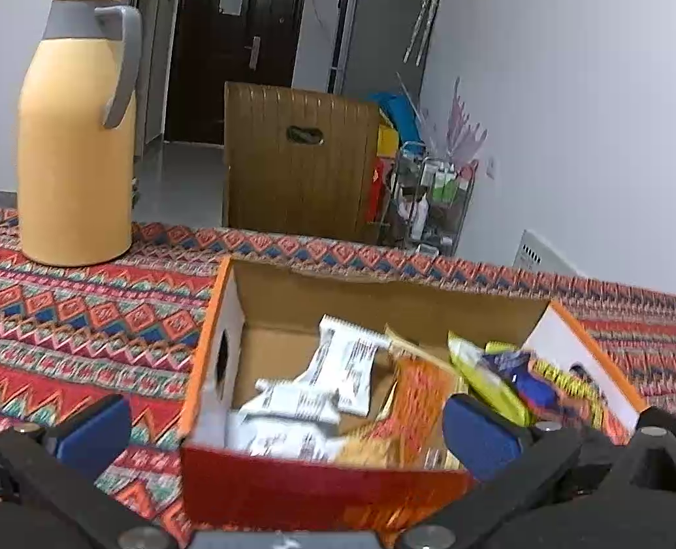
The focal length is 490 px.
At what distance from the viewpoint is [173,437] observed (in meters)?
0.300

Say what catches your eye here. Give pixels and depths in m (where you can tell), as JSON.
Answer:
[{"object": "box", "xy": [231, 339]}, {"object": "jug", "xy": [76, 130], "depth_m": 0.421}, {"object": "woven cloth", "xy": [2, 313], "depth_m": 0.371}]

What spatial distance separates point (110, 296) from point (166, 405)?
0.548ft

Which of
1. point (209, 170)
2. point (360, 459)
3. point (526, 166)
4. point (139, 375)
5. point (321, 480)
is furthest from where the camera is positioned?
point (209, 170)

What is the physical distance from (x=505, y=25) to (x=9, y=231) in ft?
6.548

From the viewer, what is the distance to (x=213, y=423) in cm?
26.9

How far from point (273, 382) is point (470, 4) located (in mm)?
2429

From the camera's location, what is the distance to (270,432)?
0.933 feet

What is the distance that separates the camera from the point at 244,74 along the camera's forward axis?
436.6 centimetres

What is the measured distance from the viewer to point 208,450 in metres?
0.214

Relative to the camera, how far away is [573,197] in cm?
135.9

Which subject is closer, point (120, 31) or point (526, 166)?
point (120, 31)

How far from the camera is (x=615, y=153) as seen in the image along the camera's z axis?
1.161 m

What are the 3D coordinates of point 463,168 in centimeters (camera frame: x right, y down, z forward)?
(56.1, -46.6, 208.7)

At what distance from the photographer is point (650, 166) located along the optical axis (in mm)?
1022

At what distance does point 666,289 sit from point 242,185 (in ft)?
3.342

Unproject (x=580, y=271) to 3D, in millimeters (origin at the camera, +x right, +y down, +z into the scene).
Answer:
(705, -8, 1289)

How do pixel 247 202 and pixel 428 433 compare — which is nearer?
pixel 428 433
